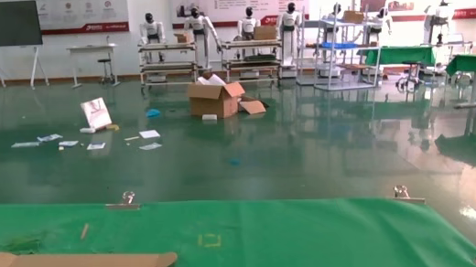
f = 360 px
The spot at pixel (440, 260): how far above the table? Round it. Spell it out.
zero centimetres

